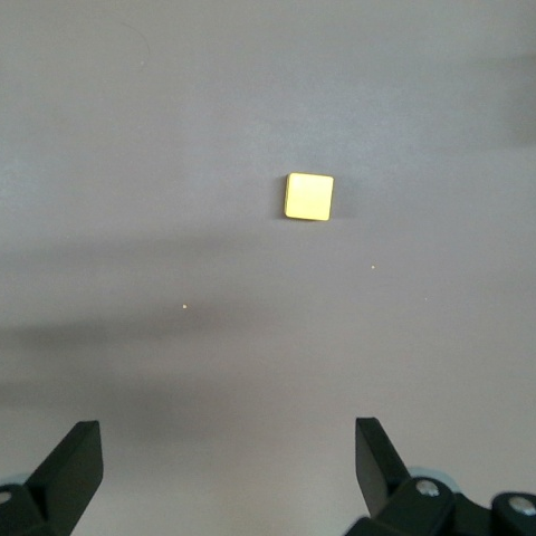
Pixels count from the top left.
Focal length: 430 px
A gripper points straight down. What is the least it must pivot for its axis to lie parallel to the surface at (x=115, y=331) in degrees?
90
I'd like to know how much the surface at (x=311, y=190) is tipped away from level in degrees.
2
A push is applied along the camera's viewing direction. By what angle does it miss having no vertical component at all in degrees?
79
